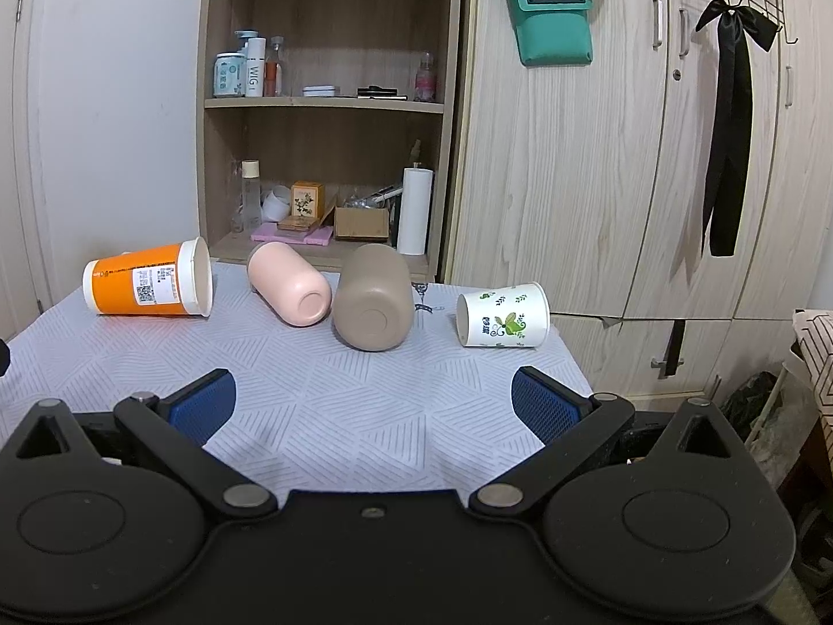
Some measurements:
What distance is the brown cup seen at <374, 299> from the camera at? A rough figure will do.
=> Approx. 370 millimetres
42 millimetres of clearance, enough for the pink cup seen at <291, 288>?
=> No
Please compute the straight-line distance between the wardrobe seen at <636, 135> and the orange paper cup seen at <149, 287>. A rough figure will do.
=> Approx. 782 millimetres
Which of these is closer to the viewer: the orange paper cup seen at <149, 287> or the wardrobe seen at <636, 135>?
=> The orange paper cup
